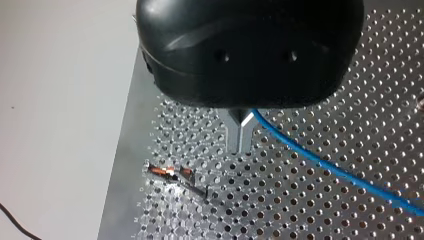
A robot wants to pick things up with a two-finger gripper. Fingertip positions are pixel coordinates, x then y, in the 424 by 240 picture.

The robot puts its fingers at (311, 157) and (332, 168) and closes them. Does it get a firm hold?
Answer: No

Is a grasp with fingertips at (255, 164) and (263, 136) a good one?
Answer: No

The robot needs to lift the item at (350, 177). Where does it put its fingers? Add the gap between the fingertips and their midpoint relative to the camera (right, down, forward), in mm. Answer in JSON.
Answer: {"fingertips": [[326, 181], [336, 159]], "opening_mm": 32, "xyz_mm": [147, 54, 382]}

